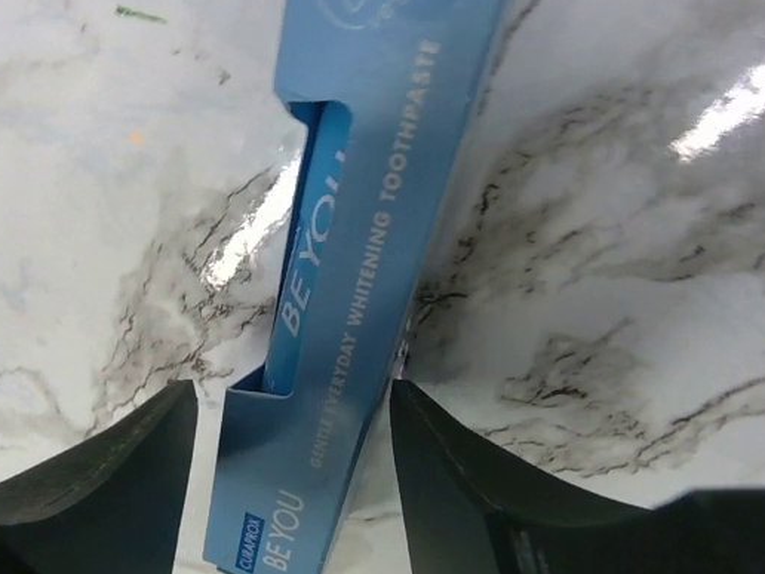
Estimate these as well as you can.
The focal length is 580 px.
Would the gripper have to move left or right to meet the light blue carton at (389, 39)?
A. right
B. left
A
